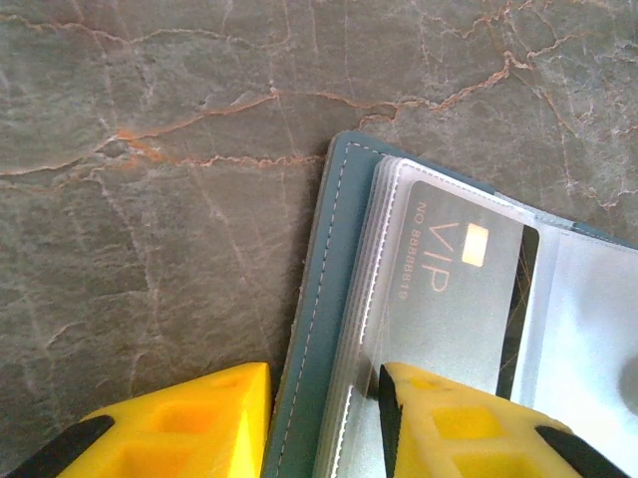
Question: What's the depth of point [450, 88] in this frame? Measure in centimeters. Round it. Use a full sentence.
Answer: The depth of point [450, 88] is 12 centimeters.

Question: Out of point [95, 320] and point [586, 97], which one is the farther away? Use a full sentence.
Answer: Given point [95, 320] and point [586, 97], the farther one from the lens is point [586, 97].

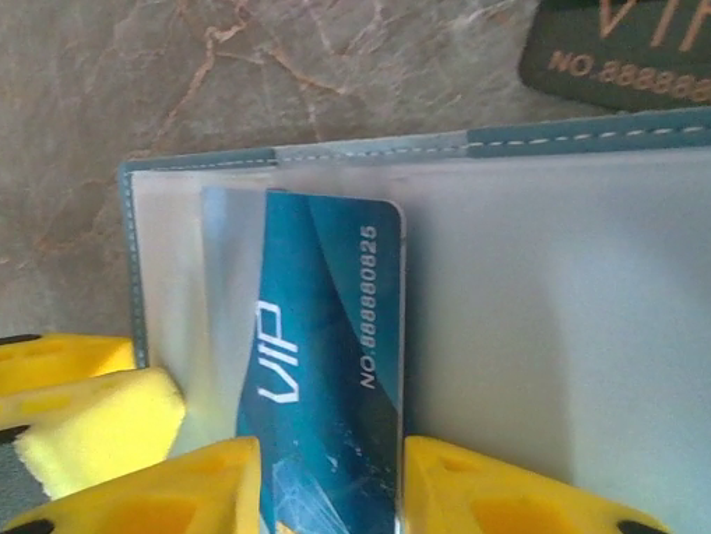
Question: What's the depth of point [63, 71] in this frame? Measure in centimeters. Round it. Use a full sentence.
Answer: The depth of point [63, 71] is 18 centimeters.

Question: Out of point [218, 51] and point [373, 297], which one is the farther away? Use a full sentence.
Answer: Given point [218, 51] and point [373, 297], the farther one from the lens is point [218, 51].

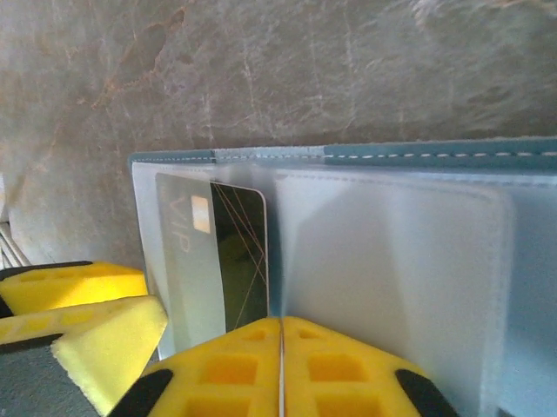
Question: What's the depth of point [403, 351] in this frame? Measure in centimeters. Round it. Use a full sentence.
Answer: The depth of point [403, 351] is 7 centimeters.

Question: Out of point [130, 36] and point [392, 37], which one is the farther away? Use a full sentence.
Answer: Given point [130, 36] and point [392, 37], the farther one from the lens is point [130, 36].

